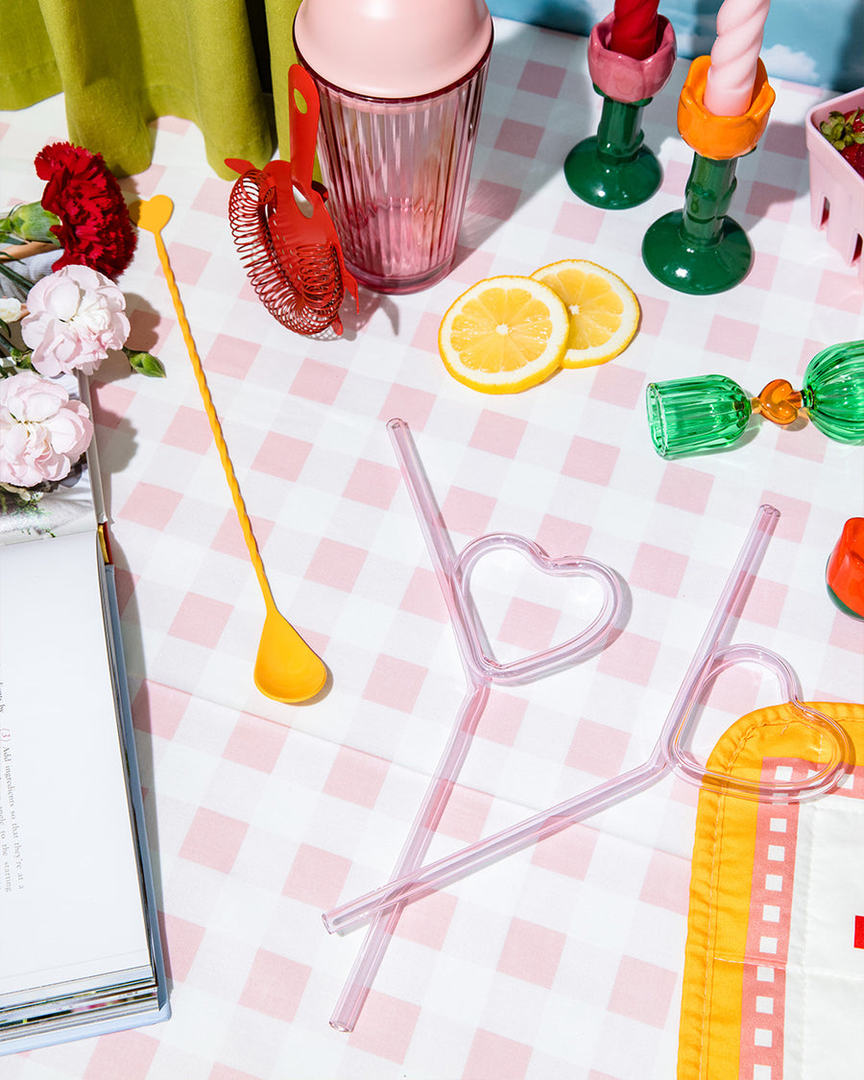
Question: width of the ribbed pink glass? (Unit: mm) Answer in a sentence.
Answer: Width-wise, the ribbed pink glass comes in at 81mm.

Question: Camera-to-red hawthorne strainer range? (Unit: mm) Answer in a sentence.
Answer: The camera depth at the red hawthorne strainer is 686mm.

